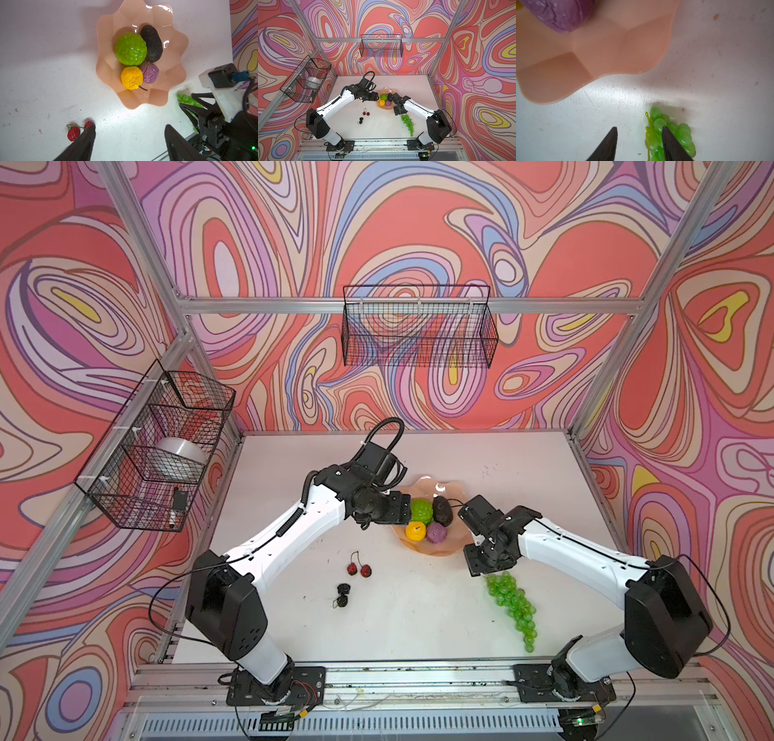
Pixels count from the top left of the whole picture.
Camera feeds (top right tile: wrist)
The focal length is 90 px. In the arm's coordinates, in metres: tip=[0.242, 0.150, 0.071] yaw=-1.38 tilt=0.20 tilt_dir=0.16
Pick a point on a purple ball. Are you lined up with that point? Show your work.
Purple ball: at (558, 13)
Spot straight below the gripper: (638, 102)
Offset right in the picture: about -0.063 m
Offset up in the picture: about 0.102 m
Picture right, in the arm's axes = (cos(yaw), sin(yaw)) = (cos(-1.38), sin(-1.38)) = (0.190, -0.982)
Picture up, in the arm's axes = (-sin(yaw), cos(yaw)) = (0.982, 0.190)
Move = offset right * picture right + offset up * picture up = -0.063 * (0.190, -0.982) + 0.102 * (0.982, 0.190) = (0.088, 0.081) m
Target = tip + move = (0.242, 0.150) + (0.088, 0.081) = (0.330, 0.231) m
Distance to move = sqrt(0.088^2 + 0.081^2) = 0.120 m
Lined up (within 0.02 m)? 0.120 >= 0.02, so no
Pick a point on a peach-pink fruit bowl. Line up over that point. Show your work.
Peach-pink fruit bowl: at (599, 55)
Spot straight below the gripper: (638, 102)
Offset right in the picture: about -0.040 m
Offset up in the picture: about 0.072 m
Picture right, in the arm's axes = (cos(yaw), sin(yaw)) = (cos(-1.38), sin(-1.38)) = (0.190, -0.982)
Picture up, in the arm's axes = (-sin(yaw), cos(yaw)) = (0.982, 0.190)
Move = offset right * picture right + offset up * picture up = -0.040 * (0.190, -0.982) + 0.072 * (0.982, 0.190) = (0.063, 0.053) m
Target = tip + move = (0.242, 0.150) + (0.063, 0.053) = (0.305, 0.203) m
Distance to move = sqrt(0.063^2 + 0.053^2) = 0.082 m
Lined up to begin with (within 0.02 m)? 0.082 >= 0.02, so no
